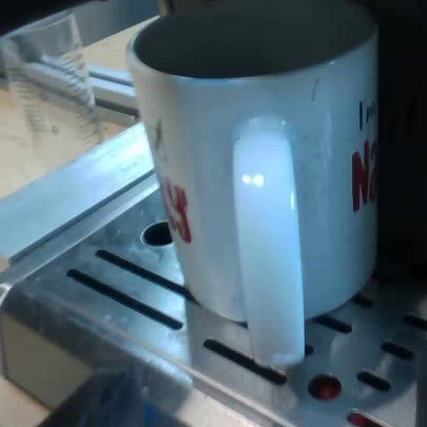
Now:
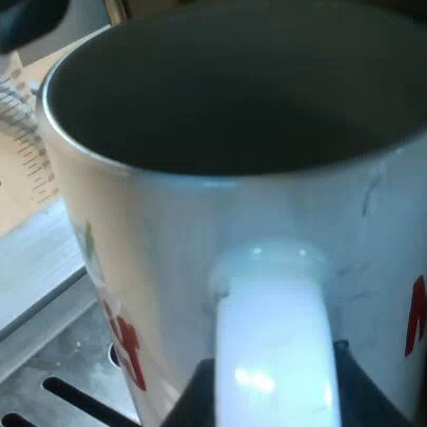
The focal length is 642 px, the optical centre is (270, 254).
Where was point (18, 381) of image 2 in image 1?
[77, 251]
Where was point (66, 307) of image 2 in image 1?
[110, 211]
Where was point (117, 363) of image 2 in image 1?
[147, 242]
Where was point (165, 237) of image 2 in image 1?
[188, 110]
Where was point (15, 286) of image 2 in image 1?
[71, 198]
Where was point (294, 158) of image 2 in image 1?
hidden
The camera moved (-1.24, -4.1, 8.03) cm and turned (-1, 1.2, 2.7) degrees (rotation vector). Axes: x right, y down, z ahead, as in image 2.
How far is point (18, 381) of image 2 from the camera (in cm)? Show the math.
In image 1: (77, 251)
Lens distortion: small
With the camera's turn undone = (77, 251) rotated by (1, -1.2, -2.7) degrees = (62, 249)
Disparity in y = 249 - 381 = -132 px
Pixels from centre = 249 - 254 = -5 px
Depth = (focal length × move down - pixels from centre × move ahead) / disparity = (642 × (-4.1) - (-5) × 8.03) / (-132) = (-2632.2 - (-40.15)) / (-132) = -2592.05 / (-132) = 19.6 cm
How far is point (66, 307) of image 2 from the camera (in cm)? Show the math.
In image 1: (110, 211)
Lens distortion: small
With the camera's turn undone = (110, 211) rotated by (1, -1.2, -2.7) degrees = (93, 207)
Disparity in y = 207 - 307 = -100 px
Pixels from centre = 207 - 254 = -47 px
Depth = (focal length × move down - pixels from centre × move ahead) / disparity = (642 × (-4.1) - (-47) × 8.03) / (-100) = (-2632.2 - (-377.41)) / (-100) = -2254.79 / (-100) = 22.5 cm
